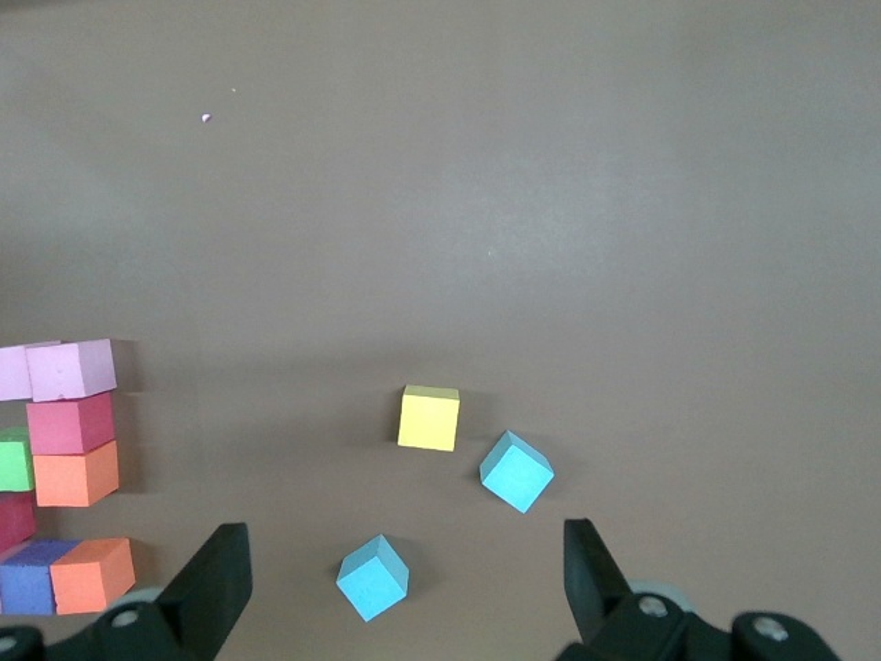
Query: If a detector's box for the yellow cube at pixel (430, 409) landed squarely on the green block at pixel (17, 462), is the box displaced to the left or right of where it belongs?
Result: left
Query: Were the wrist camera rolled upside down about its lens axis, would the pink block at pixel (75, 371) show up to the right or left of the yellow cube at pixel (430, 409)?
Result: right
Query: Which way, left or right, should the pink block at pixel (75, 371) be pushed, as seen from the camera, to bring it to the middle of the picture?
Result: right
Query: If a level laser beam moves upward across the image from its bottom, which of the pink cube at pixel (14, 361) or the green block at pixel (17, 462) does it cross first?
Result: the green block
